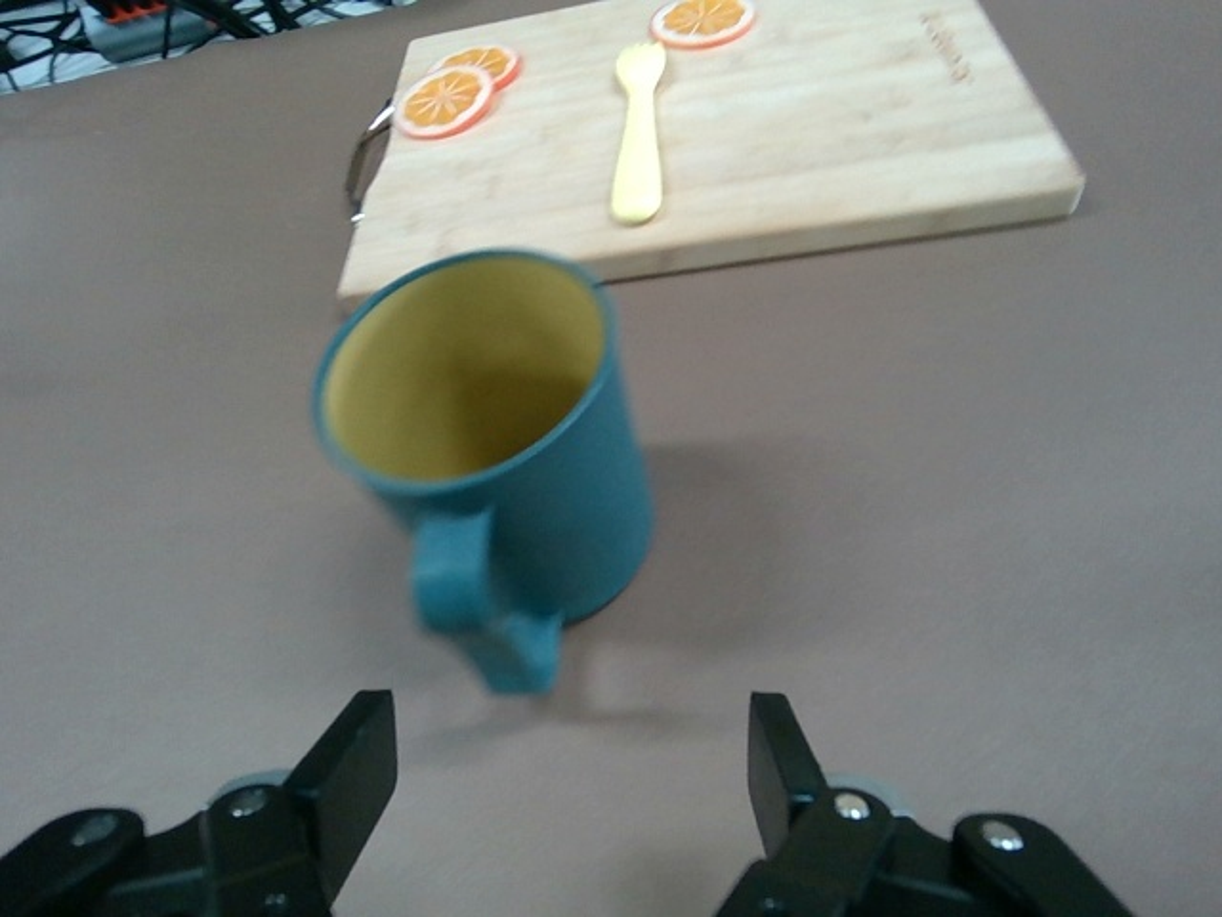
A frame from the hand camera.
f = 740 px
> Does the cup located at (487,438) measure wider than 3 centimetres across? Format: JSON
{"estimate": true}
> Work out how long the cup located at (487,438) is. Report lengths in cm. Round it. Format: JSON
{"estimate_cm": 12}
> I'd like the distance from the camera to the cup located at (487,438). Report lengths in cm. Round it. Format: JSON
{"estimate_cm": 27}
